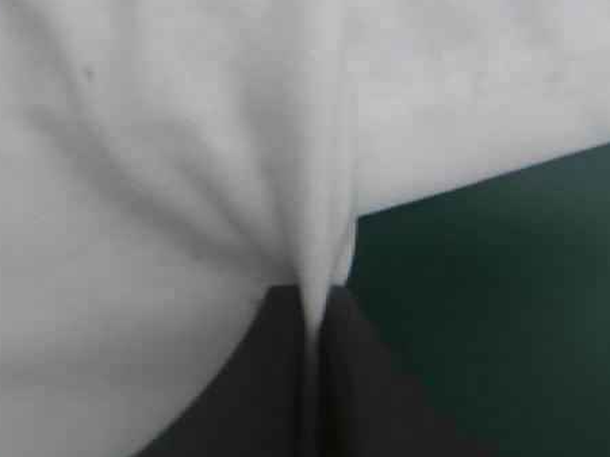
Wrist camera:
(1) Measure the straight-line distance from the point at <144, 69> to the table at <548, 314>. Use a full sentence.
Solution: A string stretched from the point at <144, 69> to the table at <548, 314> would measure 0.108 metres.
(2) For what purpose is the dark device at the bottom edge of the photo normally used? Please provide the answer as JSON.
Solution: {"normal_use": "grasping and holding objects"}
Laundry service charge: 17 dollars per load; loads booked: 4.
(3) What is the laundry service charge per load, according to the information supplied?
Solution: The laundry service charge is 17 dollars per load.
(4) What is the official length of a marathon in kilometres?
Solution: A marathon is officially 42.195 kilometres long.
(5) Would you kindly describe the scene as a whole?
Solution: The photo is a blurry close-up of pale, whitish fabric that fills much of the view, with soft folds on the left and a raised fold near the centre. A dark green surface is visible at the lower right. The dark tips of a gripper meet the fabric at the bottom centre.
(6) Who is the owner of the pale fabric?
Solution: The photo does not indicate this.
